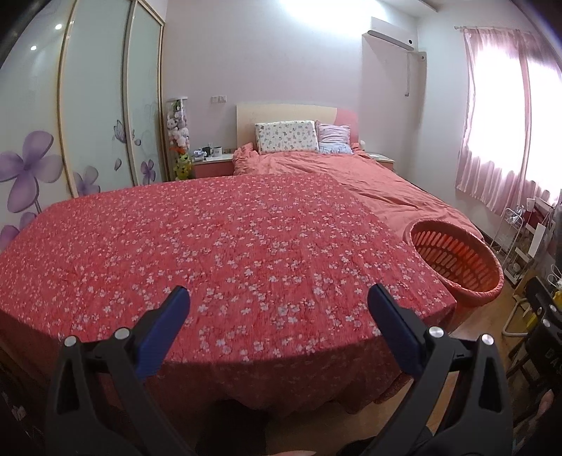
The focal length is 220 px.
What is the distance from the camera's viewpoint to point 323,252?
310 millimetres

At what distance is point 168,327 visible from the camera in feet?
0.26

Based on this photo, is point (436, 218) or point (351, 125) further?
point (351, 125)

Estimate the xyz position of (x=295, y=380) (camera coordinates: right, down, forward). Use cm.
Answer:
(1.6, 16.1, 19.0)

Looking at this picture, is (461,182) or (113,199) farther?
(461,182)

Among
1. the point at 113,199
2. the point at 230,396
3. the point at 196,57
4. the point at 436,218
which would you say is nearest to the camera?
the point at 230,396

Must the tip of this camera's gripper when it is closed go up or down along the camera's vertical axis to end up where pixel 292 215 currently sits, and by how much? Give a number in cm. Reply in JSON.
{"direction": "up", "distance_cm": 6.3}

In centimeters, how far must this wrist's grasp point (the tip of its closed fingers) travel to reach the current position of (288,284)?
12.5

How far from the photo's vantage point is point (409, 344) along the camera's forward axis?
2.51 inches

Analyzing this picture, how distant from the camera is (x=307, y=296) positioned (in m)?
0.23

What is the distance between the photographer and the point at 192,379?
0.537 ft

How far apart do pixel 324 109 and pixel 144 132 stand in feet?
6.13

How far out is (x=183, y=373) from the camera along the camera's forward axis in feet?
0.52

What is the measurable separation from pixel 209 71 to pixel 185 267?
2324mm

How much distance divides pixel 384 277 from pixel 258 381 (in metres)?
0.20

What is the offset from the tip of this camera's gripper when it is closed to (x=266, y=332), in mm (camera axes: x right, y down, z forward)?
(-13, 65, 62)

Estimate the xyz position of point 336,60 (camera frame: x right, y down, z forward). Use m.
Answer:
(0.647, -1.953, 1.855)

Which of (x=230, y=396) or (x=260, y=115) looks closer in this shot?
(x=230, y=396)

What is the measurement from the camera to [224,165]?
195.2cm

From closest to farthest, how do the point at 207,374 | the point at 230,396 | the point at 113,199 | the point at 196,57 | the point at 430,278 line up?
the point at 207,374, the point at 230,396, the point at 430,278, the point at 113,199, the point at 196,57

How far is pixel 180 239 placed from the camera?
0.33m

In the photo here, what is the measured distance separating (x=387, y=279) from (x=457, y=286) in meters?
0.13

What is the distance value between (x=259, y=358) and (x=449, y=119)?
304.2 centimetres

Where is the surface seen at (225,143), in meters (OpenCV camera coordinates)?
(-0.598, -0.937, 2.170)

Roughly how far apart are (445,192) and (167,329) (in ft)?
9.79

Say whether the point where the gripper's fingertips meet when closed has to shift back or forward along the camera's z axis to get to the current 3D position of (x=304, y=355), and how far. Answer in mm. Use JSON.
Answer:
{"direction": "forward", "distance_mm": 42}

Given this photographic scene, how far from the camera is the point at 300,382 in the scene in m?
0.19
